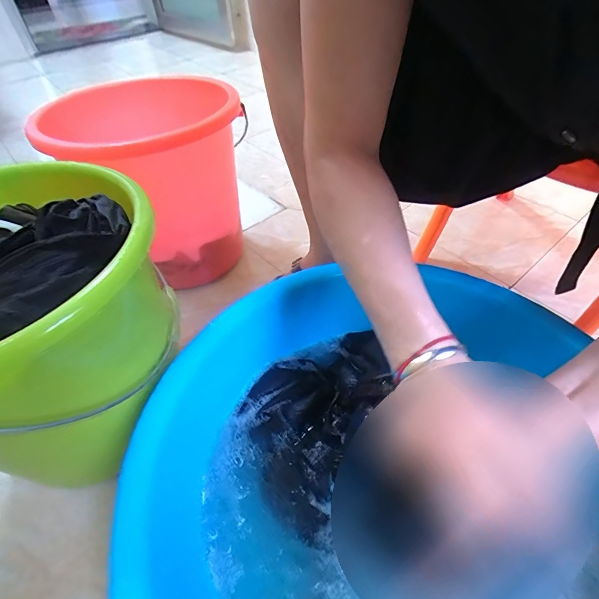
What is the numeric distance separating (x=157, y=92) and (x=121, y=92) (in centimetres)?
6.0

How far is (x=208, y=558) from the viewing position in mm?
353

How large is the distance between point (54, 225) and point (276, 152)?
2.920 ft

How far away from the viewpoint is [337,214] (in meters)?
0.314

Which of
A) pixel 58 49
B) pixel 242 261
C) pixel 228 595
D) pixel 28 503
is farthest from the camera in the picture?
pixel 58 49

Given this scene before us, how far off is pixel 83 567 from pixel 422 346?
0.450 metres

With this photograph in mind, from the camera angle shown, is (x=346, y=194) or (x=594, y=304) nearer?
(x=346, y=194)

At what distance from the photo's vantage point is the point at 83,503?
0.441m

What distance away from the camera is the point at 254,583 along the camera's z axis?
0.344m

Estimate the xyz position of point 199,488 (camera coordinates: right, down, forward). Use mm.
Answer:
(-110, 207, 383)

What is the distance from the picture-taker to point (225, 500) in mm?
379

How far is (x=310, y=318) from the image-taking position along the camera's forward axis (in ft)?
1.569

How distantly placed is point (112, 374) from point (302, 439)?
225mm

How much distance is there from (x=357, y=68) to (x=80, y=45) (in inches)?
90.34

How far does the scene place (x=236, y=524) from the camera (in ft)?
1.209

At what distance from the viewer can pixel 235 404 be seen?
0.450 m

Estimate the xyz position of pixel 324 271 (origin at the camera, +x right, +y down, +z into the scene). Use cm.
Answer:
(3.3, -3.7, 46.8)

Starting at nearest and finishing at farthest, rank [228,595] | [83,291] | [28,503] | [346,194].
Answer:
[83,291]
[346,194]
[228,595]
[28,503]

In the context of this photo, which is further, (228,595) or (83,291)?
(228,595)

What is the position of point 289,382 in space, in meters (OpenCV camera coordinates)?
(-0.014, 0.112, 0.473)

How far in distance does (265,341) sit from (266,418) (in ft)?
0.316

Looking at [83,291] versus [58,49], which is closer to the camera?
[83,291]

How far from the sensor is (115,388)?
1.152ft
